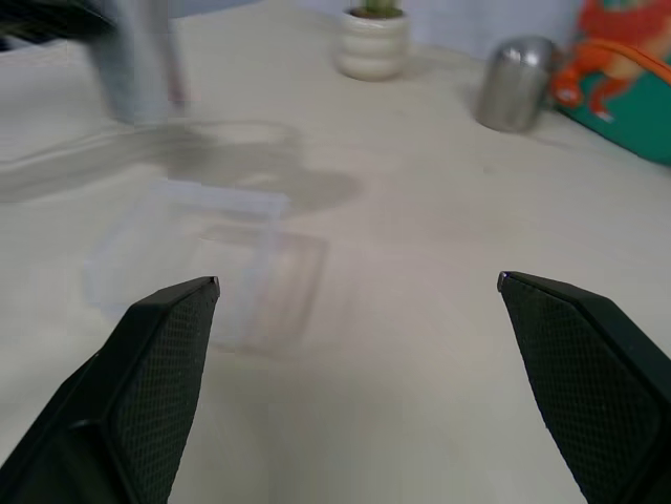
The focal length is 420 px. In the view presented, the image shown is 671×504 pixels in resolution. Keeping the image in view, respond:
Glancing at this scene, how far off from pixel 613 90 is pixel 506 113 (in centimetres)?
10.4

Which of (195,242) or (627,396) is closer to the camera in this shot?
(627,396)

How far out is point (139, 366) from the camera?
0.063 m

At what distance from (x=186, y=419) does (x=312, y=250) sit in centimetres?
23.4

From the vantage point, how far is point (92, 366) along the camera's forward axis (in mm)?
63

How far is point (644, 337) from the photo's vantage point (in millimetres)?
66

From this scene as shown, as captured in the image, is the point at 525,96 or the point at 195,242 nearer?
the point at 195,242

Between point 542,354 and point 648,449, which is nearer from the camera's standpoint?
point 648,449

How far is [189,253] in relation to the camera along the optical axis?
30.2 centimetres

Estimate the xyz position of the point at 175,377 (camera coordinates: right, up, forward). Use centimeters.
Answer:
(-2.8, -2.3, 7.5)

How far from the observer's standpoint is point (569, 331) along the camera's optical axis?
75 mm

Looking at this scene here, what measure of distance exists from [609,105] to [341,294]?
37.3 centimetres

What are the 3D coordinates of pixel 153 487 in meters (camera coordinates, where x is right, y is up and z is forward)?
(-0.028, -0.038, 0.066)

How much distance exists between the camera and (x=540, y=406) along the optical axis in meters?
0.085

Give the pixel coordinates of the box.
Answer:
(198,269)

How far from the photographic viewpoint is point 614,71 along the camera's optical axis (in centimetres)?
41.7

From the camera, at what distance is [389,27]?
1.755ft

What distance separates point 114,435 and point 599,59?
53.3cm
